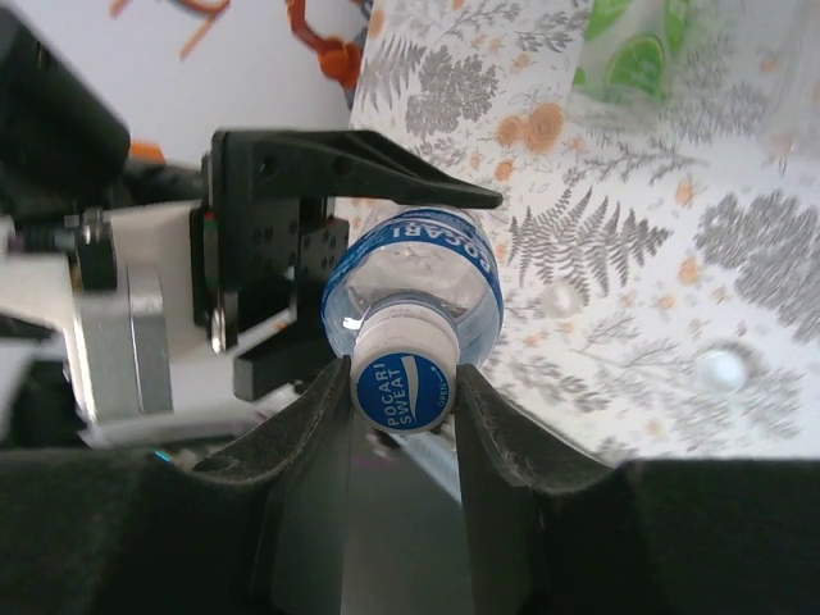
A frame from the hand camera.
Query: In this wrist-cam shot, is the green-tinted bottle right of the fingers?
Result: yes
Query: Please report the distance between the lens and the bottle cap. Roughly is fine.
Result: 113mm
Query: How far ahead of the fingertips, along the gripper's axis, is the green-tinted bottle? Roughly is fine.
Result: 274mm
